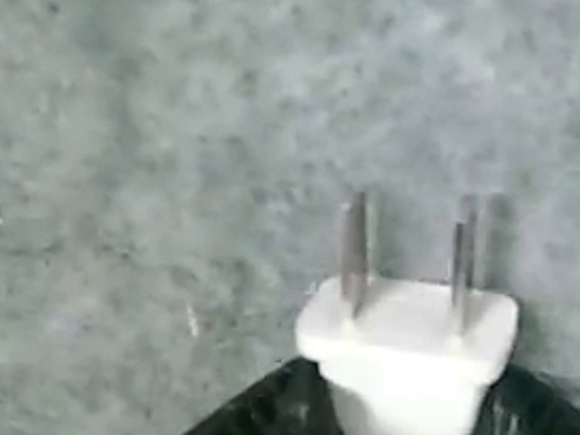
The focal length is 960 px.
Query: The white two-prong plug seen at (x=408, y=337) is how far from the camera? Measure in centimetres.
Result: Its depth is about 10.8 cm.
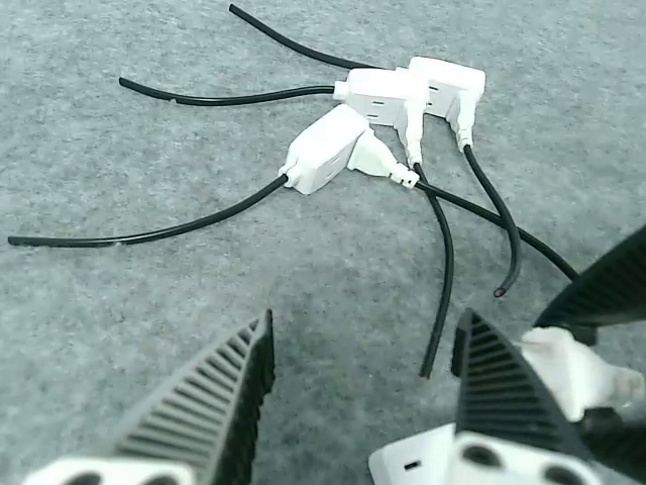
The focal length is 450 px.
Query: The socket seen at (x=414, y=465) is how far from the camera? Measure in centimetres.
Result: Its depth is about 15.8 cm.
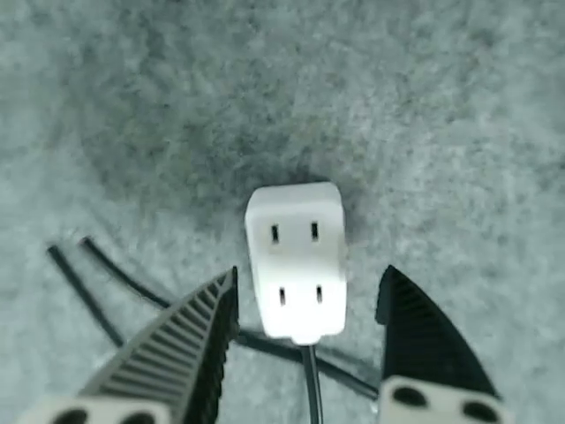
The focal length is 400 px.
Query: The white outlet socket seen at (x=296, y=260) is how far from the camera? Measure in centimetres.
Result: Its depth is about 12.1 cm.
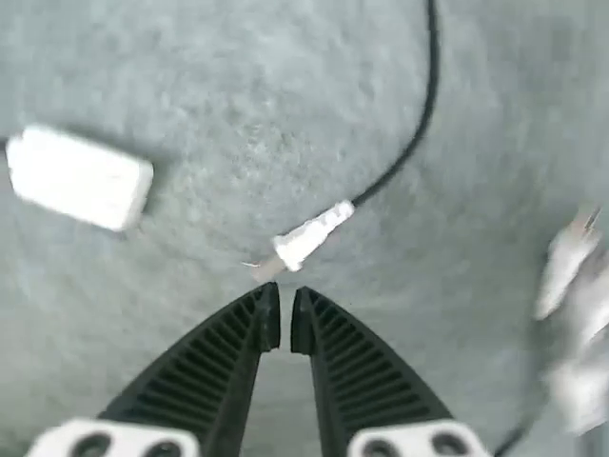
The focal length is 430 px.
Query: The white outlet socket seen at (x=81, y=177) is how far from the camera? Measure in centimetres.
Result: Its depth is about 17.4 cm.
